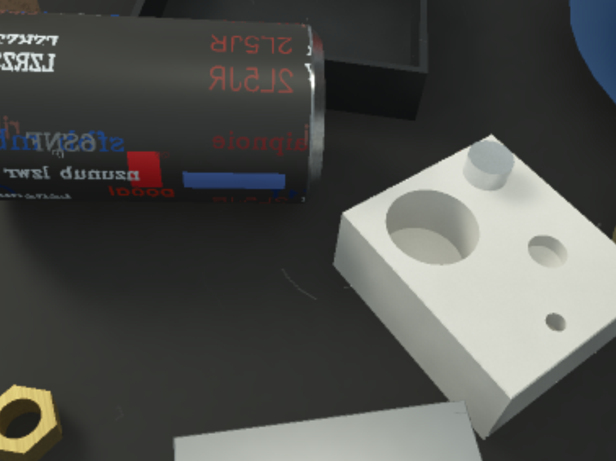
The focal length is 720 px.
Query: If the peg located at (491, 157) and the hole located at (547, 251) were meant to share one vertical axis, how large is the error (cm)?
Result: around 4 cm
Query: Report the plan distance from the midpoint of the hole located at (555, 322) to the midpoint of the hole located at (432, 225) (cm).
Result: around 5 cm
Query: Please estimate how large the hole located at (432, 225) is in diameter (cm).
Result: around 3 cm
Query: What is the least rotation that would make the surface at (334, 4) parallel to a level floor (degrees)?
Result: around 0°
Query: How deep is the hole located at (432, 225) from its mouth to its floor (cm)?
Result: around 2 cm
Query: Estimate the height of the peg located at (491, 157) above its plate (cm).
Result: around 1 cm
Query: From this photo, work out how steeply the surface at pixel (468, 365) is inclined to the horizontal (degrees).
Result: around 89°
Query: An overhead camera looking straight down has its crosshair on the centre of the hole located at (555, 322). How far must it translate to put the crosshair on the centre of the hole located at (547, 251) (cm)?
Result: around 3 cm
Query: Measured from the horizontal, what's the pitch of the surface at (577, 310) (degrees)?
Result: around 0°
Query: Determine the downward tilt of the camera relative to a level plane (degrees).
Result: around 52°
